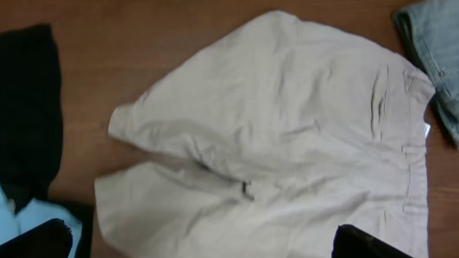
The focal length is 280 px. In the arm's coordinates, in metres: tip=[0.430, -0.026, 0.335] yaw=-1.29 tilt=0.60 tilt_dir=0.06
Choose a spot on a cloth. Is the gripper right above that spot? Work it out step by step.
Cloth: at (290, 108)
Going straight down, the gripper lands at: (168, 184)
Gap right in the image ≈ 0.205 m
Gap up in the image ≈ 0.128 m
Image right, in the arm's axes = (cos(yaw), sin(yaw)) = (cos(-1.29), sin(-1.29)) = (0.277, -0.961)
Image up, in the arm's axes = (-sin(yaw), cos(yaw)) = (0.961, 0.277)
Move = gap right × image right + gap up × image up = 0.205 × (0.277, -0.961) + 0.128 × (0.961, 0.277) = (0.180, -0.162) m
New position = tip + move = (0.430, -0.026) + (0.180, -0.162) = (0.610, -0.188) m
Distance to move = √(0.180² + (-0.162)²) = 0.242 m
Lined up (within 0.02 m)? 0.242 ≥ 0.02, so no
